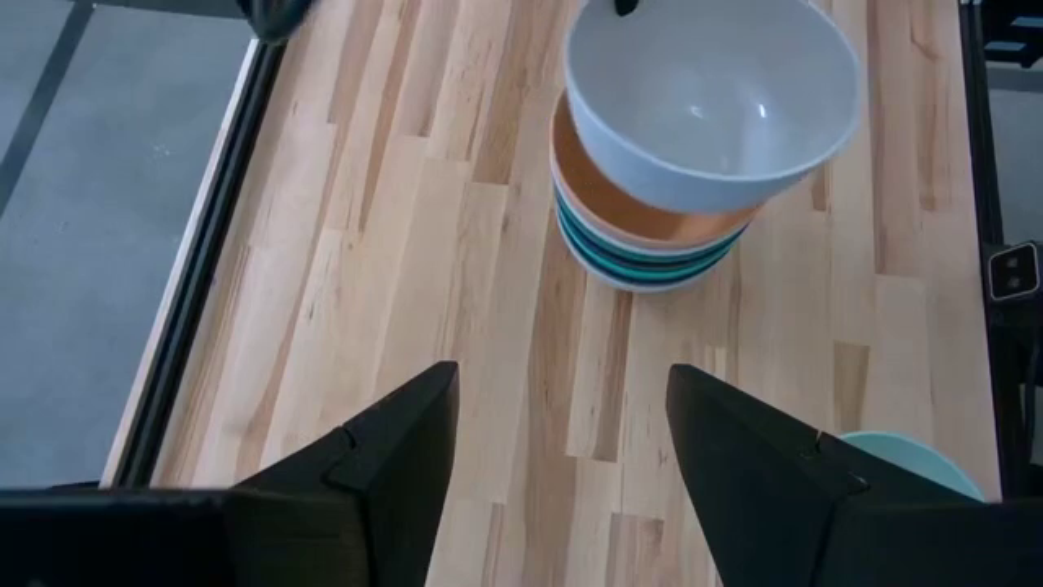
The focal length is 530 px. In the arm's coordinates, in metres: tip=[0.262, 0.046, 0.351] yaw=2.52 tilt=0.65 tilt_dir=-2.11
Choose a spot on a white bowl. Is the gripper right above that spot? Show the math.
White bowl: at (711, 82)
Where the gripper would land: (563, 446)
Offset right in the image ≈ 0.092 m
Offset up in the image ≈ 0.208 m
Image right, in the arm's axes = (cos(yaw), sin(yaw)) = (cos(2.52), sin(2.52)) = (-0.813, 0.582)
Image up, in the arm's axes = (-sin(yaw), cos(yaw)) = (-0.582, -0.813)
Move = offset right × image right + offset up × image up = 0.092 × (-0.813, 0.582) + 0.208 × (-0.582, -0.813) = (-0.196, -0.116) m
Goal = tip + move = (0.262, 0.046) + (-0.196, -0.116) = (0.066, -0.070) m
Length of the move = √((-0.196)² + (-0.116)²) = 0.228 m
Lined up (within 0.02 m)? 0.228 ≥ 0.02, so no
